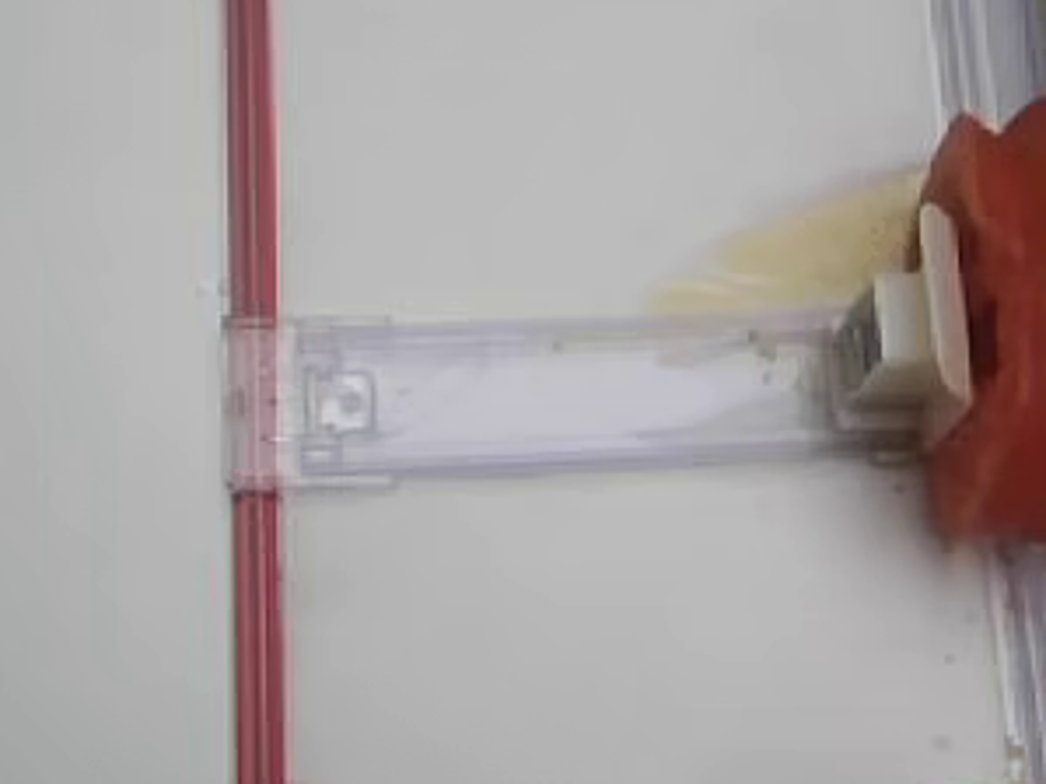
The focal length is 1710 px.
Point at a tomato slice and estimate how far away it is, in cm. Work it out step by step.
Pixel: (1044, 460)
Endpoints: (1033, 107), (1043, 540)
Size in pixels = √((1043 − 1033)² + (540 − 107)²) = 433 px
Real size ≈ 8.8 cm
Depth = focal length × real size / size in pixels = 1710 × 8.8 / 433 = 34.8 cm
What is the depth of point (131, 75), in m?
0.39
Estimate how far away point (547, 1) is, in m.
0.40
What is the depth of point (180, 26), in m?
0.40
